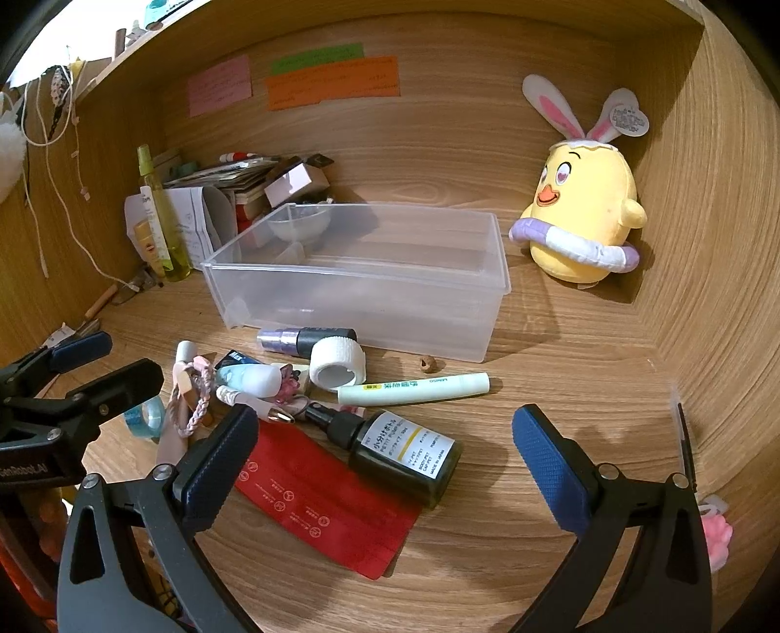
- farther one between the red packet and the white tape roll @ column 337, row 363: the white tape roll
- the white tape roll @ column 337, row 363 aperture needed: 3.8 centimetres
